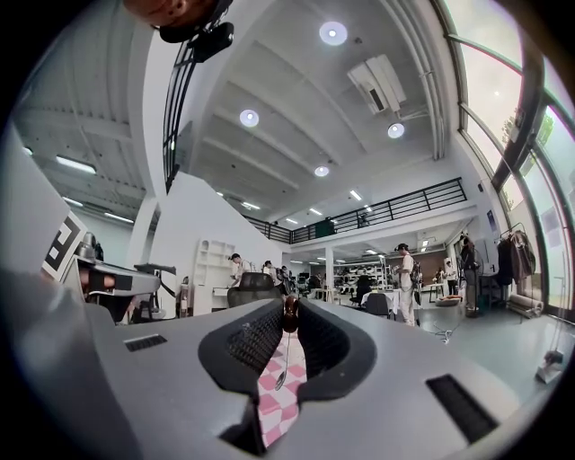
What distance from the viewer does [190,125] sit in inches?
124.14

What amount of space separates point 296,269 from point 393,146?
7.406 metres

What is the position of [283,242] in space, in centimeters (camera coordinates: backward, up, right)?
(-714.8, -60.0, -38.8)

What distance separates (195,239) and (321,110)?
5.799 metres

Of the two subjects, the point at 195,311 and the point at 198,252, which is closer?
the point at 195,311

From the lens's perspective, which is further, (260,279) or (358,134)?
(358,134)

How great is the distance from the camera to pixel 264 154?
5.628 metres

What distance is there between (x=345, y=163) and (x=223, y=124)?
18.275ft

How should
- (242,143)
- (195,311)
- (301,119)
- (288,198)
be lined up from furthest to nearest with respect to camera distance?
(288,198), (242,143), (301,119), (195,311)

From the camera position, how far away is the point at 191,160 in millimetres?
4518

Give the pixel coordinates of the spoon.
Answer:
[281, 379]

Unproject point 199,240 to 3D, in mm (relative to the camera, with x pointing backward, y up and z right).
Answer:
(-3248, -256, -2469)

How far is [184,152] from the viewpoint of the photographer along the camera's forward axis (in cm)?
415.8

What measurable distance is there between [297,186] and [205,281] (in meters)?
6.343

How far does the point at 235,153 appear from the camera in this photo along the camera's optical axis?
17.559 ft

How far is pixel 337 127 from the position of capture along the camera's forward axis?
170.89 inches

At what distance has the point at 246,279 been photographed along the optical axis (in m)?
1.202

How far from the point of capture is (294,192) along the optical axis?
7.779 metres
